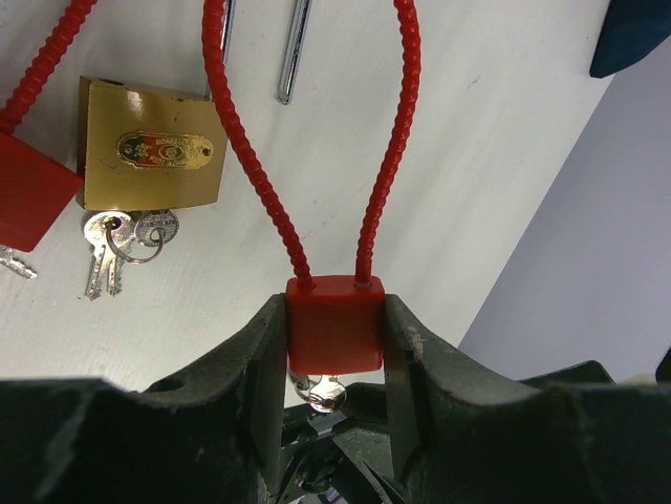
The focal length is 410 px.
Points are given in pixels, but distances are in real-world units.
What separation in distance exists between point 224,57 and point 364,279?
107mm

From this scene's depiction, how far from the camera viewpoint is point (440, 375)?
0.258 feet

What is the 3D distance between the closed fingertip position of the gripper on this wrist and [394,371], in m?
0.05

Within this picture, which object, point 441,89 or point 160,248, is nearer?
point 160,248

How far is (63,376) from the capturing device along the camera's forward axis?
184 mm

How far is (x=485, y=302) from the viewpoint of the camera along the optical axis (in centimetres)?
69.3

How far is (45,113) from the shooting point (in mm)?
135

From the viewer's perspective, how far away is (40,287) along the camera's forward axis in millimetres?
159

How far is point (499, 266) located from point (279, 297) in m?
0.54

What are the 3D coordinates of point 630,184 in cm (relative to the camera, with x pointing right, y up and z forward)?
(43.1, 10.0, 60.3)

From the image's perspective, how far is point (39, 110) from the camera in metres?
0.13

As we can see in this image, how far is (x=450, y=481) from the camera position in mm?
63

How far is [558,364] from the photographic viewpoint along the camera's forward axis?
0.62 metres

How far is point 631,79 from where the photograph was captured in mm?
622

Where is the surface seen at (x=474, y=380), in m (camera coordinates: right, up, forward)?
(0.024, -0.024, 0.075)

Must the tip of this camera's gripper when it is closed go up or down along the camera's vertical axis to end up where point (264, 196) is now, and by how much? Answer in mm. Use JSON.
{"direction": "up", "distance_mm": 36}

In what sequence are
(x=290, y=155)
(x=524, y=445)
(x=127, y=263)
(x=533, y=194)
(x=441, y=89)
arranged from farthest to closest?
(x=533, y=194) > (x=441, y=89) > (x=290, y=155) > (x=127, y=263) > (x=524, y=445)

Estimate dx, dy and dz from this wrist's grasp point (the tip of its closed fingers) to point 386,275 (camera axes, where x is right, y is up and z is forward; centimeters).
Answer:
(4.2, -0.2, 21.3)

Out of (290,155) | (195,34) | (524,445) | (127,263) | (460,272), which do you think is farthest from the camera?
(460,272)

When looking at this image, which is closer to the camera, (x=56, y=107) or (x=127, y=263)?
(x=56, y=107)

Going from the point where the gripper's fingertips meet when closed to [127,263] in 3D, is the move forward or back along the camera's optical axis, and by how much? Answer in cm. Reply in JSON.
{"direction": "forward", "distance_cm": 3.2}

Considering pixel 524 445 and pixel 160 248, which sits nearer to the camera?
pixel 524 445

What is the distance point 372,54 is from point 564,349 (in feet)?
1.87

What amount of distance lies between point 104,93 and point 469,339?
672mm

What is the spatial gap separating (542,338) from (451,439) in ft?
2.18

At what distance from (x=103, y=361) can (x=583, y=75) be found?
0.57 meters

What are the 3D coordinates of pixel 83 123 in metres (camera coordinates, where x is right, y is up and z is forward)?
(-0.086, 0.042, 0.135)
